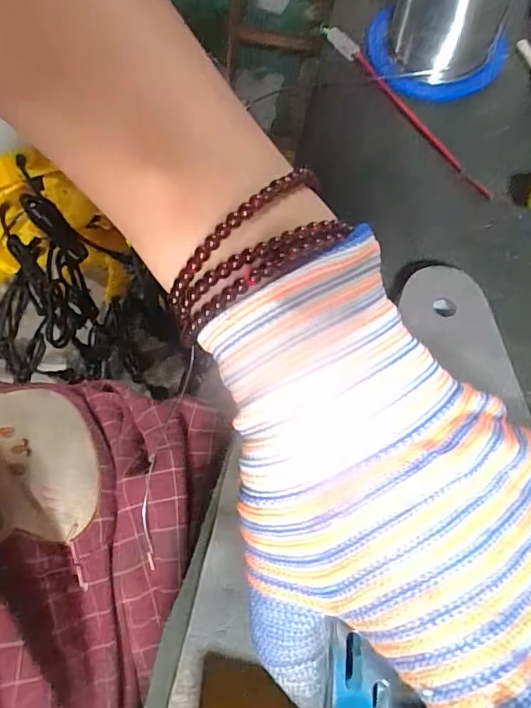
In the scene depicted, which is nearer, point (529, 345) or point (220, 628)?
point (220, 628)

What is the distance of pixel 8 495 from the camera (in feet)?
0.847

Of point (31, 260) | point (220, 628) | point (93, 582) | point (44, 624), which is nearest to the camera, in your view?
point (220, 628)

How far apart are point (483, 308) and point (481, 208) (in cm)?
5.5

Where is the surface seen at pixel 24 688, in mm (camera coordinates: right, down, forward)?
(-104, 144, 212)

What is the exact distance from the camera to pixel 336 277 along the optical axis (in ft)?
0.417

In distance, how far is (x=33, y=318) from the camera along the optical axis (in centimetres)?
100.9

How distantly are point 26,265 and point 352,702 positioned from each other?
2.467 ft

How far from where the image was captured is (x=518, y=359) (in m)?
0.203

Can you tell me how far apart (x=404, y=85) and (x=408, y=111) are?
1.2 centimetres

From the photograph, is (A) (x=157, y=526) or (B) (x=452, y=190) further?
(A) (x=157, y=526)

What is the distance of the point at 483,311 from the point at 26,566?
242 mm

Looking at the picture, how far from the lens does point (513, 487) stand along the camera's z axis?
11.9 centimetres

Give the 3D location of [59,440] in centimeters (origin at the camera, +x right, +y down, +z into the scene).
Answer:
(-12.4, 5.2, 29.4)

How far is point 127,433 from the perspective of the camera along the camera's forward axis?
0.311 meters

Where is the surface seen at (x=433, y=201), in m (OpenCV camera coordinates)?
(0.076, -0.069, 0.220)

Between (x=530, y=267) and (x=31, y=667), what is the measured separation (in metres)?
0.279

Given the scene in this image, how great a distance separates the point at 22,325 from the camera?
102.1 centimetres

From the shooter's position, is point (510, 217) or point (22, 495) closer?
point (510, 217)

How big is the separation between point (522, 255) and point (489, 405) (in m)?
0.107

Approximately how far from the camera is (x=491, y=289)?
8.37 inches

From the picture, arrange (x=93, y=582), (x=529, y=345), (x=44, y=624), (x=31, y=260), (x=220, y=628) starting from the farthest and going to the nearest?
1. (x=31, y=260)
2. (x=93, y=582)
3. (x=44, y=624)
4. (x=529, y=345)
5. (x=220, y=628)

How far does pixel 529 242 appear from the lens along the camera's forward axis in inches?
8.38
